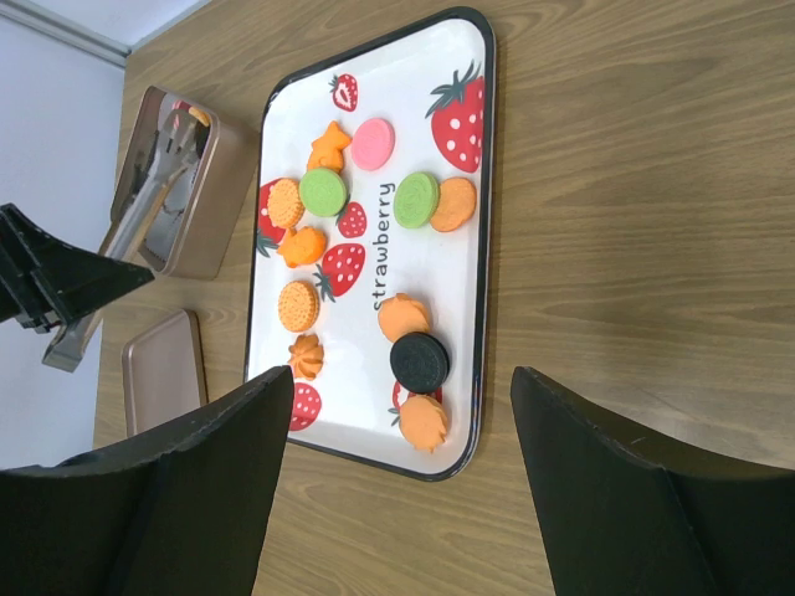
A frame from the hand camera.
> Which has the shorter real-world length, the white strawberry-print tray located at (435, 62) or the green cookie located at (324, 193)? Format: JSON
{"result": "green cookie"}
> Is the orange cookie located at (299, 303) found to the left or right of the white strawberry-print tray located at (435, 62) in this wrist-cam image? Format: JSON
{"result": "left"}
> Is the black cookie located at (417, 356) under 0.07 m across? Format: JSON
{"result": true}
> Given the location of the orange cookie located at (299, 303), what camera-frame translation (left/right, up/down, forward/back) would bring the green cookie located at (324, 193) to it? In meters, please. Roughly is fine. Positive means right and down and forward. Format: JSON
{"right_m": -0.03, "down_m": 0.10, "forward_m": 0.02}
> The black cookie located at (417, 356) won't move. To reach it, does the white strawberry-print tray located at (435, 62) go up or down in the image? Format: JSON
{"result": "down"}
